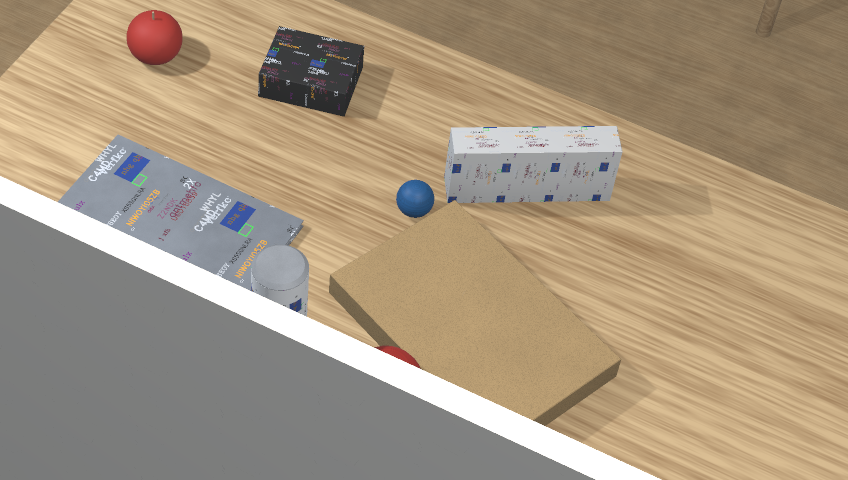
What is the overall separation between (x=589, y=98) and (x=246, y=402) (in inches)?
75.26

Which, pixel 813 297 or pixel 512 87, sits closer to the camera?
pixel 813 297

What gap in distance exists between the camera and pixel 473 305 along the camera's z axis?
1688mm

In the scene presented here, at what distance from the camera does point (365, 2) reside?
3.123m

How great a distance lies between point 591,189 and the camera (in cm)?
181.0

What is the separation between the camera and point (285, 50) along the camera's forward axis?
1.878 m

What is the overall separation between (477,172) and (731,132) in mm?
1318

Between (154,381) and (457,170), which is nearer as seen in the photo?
(154,381)

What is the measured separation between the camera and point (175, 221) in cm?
175.0

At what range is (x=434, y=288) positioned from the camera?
1697 millimetres

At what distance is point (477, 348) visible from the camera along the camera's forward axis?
5.432 feet

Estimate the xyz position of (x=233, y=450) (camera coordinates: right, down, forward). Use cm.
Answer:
(-13.8, 15.3, 124.5)

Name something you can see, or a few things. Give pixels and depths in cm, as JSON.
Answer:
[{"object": "ball", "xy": [415, 198], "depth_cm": 176.2}]

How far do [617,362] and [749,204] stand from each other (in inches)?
11.37

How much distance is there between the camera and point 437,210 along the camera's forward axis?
1.760m

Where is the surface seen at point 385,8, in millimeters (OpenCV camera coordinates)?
(-70, -421, 3118)

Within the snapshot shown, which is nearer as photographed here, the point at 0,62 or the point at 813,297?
the point at 813,297

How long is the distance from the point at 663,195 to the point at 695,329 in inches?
6.96
